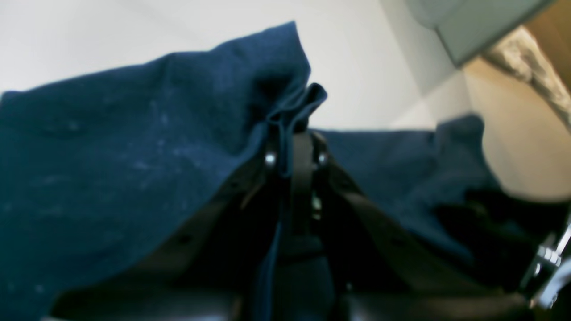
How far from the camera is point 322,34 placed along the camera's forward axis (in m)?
0.30

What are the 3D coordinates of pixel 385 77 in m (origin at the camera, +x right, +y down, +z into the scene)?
(0.130, -0.117, 0.330)

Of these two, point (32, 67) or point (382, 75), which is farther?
point (382, 75)

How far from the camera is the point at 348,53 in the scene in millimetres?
314

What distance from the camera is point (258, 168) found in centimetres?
9.5

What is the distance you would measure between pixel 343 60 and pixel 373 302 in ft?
1.02

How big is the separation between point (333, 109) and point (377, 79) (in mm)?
104

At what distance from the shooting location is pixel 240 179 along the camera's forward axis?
0.09 m

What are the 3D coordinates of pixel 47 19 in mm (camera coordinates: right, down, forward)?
(-175, -104, 171)

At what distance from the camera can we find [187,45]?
0.21 m

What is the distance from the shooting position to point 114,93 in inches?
6.24

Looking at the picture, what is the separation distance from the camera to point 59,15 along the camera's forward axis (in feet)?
0.57

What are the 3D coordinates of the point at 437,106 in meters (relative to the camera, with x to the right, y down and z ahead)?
(0.222, -0.085, 0.365)

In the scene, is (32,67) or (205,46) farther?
(205,46)

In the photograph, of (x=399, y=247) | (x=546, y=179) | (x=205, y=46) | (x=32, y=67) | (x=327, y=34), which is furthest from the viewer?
(x=546, y=179)

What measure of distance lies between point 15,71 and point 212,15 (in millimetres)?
159

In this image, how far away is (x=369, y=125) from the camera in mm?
280

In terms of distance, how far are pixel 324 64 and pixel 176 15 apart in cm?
15.9

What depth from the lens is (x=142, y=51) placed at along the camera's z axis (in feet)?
0.63

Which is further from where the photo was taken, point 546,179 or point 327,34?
point 546,179

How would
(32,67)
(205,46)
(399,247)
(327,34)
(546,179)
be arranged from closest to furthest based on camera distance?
(399,247) → (32,67) → (205,46) → (327,34) → (546,179)

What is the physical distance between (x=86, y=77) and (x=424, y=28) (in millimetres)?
526
